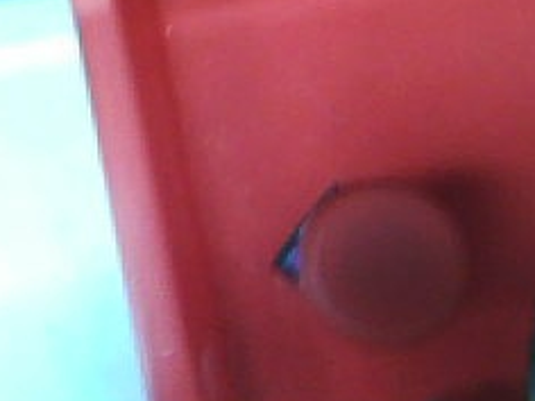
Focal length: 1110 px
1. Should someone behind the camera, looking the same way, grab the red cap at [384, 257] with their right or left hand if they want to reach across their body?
Left
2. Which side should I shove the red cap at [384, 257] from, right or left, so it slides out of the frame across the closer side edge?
Left
